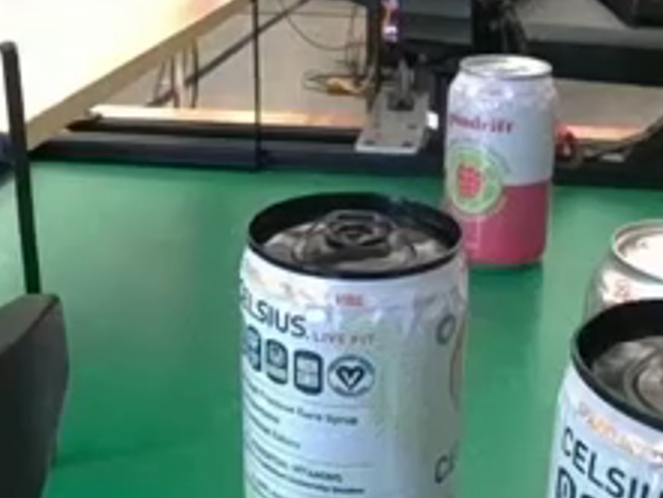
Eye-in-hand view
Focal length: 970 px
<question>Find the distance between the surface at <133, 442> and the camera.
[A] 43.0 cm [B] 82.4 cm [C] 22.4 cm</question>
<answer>A</answer>
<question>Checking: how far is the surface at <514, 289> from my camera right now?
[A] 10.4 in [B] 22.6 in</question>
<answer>B</answer>
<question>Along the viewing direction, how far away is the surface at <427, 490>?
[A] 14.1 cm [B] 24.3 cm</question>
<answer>B</answer>
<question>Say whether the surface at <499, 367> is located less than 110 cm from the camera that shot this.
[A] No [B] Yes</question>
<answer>B</answer>
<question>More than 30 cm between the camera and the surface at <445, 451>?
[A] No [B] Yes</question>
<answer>A</answer>
